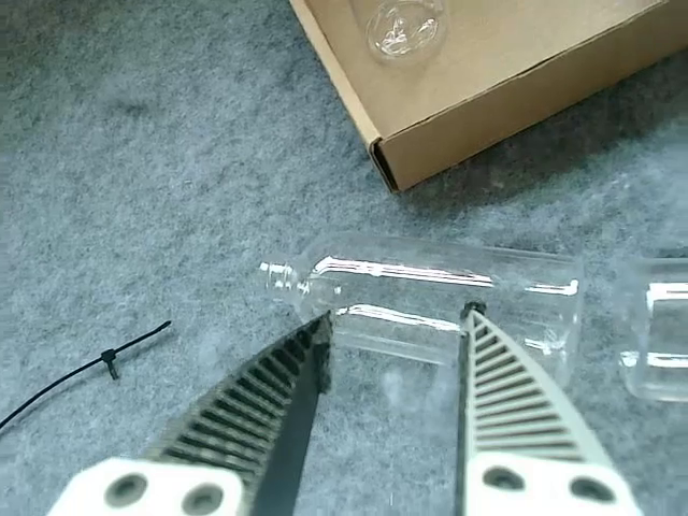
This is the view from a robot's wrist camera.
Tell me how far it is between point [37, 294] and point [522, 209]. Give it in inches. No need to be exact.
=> 9
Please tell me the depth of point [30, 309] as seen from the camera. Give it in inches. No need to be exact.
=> 10
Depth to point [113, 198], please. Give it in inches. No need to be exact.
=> 10
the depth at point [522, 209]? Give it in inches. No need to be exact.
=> 7
